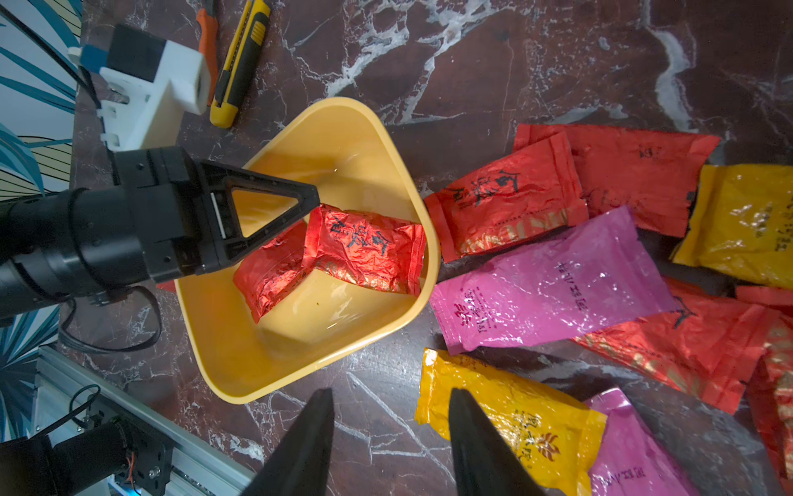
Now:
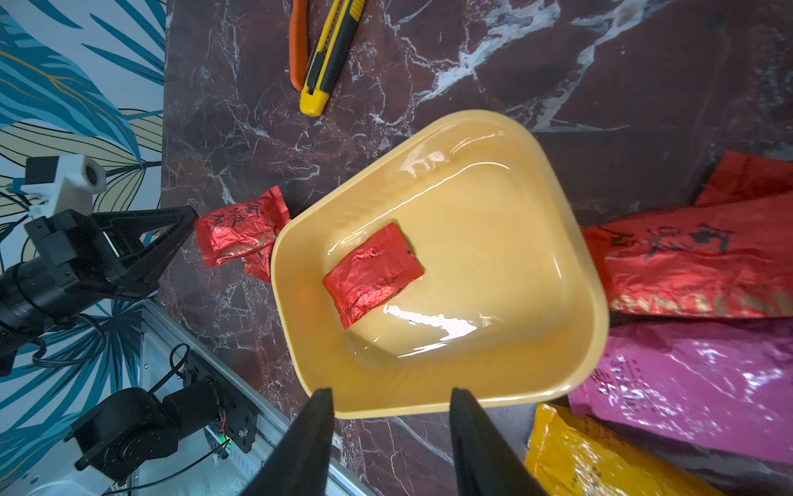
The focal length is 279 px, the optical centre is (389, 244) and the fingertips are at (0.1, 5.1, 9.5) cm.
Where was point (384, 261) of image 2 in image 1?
[288, 248]
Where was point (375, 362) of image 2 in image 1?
[289, 353]
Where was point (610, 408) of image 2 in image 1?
[470, 336]
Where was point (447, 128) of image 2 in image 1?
[313, 114]
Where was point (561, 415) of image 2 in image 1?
[441, 355]
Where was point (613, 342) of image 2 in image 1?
[465, 278]
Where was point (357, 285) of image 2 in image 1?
[263, 273]
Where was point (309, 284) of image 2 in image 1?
[220, 285]
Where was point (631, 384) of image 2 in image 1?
[479, 309]
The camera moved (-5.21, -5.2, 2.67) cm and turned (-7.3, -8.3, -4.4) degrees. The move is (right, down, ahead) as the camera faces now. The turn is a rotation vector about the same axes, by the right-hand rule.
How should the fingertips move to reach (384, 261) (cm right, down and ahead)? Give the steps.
Same point in image 1: (288, 248)
Lens distortion: small
Without the rotation = (288, 248) rotated by (7.3, 8.3, 4.4) degrees = (332, 207)
Shift in y = 207 - 261 = -54 px
Pixels from centre = 207 - 244 = -37 px
Depth = (focal length * move down - pixels from centre * move ahead) / shift = (279 * (-5.2) - (-37) * 2.67) / (-54) = (-1450.8 - (-98.79)) / (-54) = -1352.01 / (-54) = 25.0 cm
Right of the camera = (x - centre x) * depth / focal length = (384 - 389) * 25.0 / 279 = -0.4 cm
Down from the camera = (y - centre y) * depth / focal length = (261 - 244) * 25.0 / 279 = 1.5 cm
Offset = (right, down, depth) - fingertips = (-0.4, 1.5, 25.0) - (0.1, 5.1, 9.5) = (-0.5, -3.6, 15.5) cm
Is that point where the fingertips would close? no
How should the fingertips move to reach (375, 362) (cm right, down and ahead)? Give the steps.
Same point in image 1: (289, 353)
Lens distortion: small
Without the rotation = (289, 353) rotated by (7.3, 8.3, 4.4) degrees = (329, 304)
Shift in y = 304 - 362 = -58 px
Pixels from centre = 304 - 244 = 60 px
Depth = (focal length * move down - pixels from centre * move ahead) / shift = (279 * (-5.2) - 60 * 2.67) / (-58) = (-1450.8 - 160.2) / (-58) = -1611 / (-58) = 27.8 cm
Right of the camera: about -1.3 cm
Down from the camera: about 11.0 cm
Offset = (right, down, depth) - fingertips = (-1.3, 11.0, 27.8) - (0.1, 5.1, 9.5) = (-1.4, 5.9, 18.3) cm
Is that point where the fingertips would close? no
